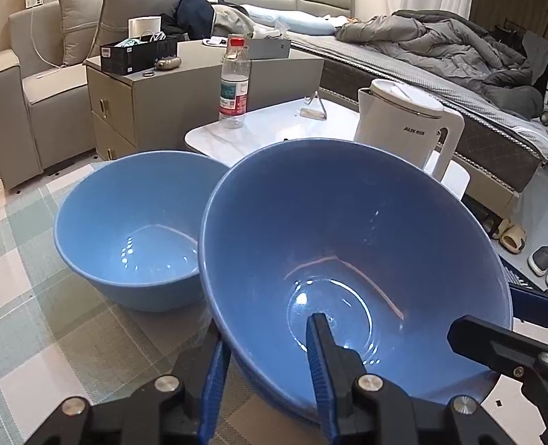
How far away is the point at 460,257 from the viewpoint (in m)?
0.17

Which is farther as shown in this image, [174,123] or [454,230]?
[174,123]

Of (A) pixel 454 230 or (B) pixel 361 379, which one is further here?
(A) pixel 454 230

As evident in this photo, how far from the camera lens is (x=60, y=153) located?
1081 mm

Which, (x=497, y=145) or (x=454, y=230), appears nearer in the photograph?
(x=454, y=230)

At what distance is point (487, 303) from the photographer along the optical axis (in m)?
0.14

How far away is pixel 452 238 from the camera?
0.18 meters

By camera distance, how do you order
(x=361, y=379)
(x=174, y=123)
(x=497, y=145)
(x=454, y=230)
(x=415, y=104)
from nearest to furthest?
(x=361, y=379), (x=454, y=230), (x=415, y=104), (x=174, y=123), (x=497, y=145)

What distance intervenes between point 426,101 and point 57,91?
1229 millimetres

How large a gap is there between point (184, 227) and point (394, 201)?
20.5cm

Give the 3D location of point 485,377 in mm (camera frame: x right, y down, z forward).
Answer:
(100, 71, 111)

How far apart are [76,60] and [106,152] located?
0.81 meters

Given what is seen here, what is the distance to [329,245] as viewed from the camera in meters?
0.21

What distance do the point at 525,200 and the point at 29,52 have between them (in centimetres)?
303.1

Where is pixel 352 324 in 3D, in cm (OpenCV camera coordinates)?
(5.0, 6.4, 19.0)

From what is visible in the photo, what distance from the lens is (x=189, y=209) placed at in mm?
310

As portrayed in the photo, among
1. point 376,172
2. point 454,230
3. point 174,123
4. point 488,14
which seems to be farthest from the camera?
point 488,14

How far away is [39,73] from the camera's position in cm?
114.9

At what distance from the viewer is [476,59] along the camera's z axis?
4.944 feet

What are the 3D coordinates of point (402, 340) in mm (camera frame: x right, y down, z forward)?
(82, 73, 177)

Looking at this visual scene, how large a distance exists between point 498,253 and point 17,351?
1529mm

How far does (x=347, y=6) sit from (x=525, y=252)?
9.500ft

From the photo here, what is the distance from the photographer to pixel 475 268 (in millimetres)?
163
